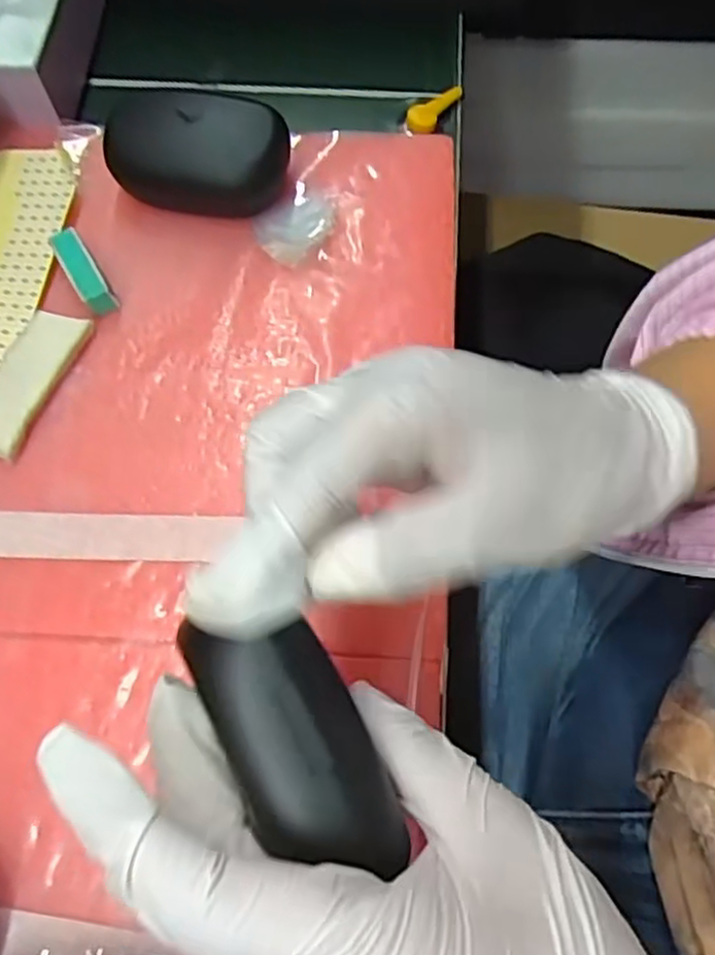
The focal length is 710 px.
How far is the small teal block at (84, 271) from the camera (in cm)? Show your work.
Edge pixels: (58, 232), (108, 314)
Physical span ≈ 4.4 cm
Span in the image = √((108 − 58)² + (314 − 232)²) = 96 px
Distance from the camera = focal length × physical span / span in the image = 710 × 4.4 / 96 = 32.5 cm
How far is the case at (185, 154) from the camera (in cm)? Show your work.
Edge pixels: (102, 140), (288, 165)
Physical span ≈ 9.0 cm
Span in the image = √((288 − 102)² + (165 − 140)²) = 188 px
Distance from the camera = focal length × physical span / span in the image = 710 × 9.0 / 188 = 34.0 cm
